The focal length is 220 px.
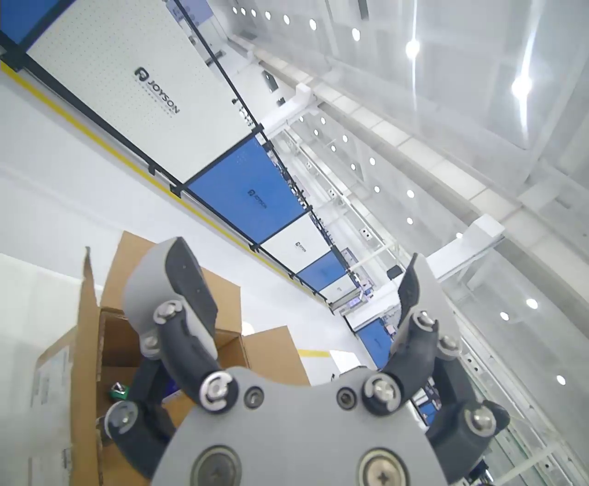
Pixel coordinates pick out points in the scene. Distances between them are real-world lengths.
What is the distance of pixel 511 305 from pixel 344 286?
3.964 metres

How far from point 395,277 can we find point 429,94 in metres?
4.522

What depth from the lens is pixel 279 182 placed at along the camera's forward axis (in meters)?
2.697

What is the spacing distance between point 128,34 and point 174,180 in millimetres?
1143

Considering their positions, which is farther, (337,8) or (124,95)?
(337,8)

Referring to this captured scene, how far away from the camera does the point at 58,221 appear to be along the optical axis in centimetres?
103.2

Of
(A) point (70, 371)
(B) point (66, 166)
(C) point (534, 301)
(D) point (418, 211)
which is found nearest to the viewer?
(A) point (70, 371)

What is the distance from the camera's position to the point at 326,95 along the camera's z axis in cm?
633.0

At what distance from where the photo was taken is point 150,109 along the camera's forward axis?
5.623 feet

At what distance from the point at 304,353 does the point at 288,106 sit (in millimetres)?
6679

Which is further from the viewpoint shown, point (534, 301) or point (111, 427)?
point (534, 301)

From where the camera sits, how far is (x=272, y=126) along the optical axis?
21.592 ft

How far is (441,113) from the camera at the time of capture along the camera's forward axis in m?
4.337

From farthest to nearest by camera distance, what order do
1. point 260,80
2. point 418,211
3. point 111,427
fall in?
point 260,80
point 418,211
point 111,427

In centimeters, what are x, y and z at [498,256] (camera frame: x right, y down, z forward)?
(432.1, 30.2, 461.7)

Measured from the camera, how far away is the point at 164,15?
1.375 metres

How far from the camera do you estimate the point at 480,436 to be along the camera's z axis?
5.5 centimetres

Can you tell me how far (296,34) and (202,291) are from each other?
28.857 feet

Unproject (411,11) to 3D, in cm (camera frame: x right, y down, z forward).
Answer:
(194.1, -409.3, 351.3)

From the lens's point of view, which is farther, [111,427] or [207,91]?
[207,91]

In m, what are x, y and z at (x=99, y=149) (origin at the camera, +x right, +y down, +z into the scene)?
(-1.531, -0.712, 1.581)

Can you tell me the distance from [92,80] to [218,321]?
7.007 feet

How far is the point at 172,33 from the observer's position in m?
1.457
